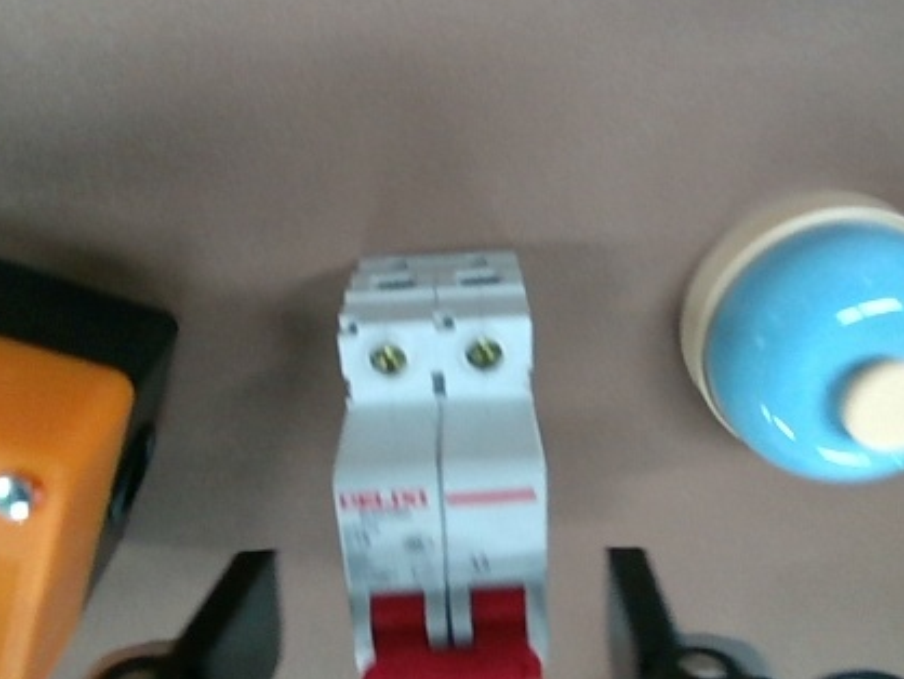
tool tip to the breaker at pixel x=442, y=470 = 3cm.
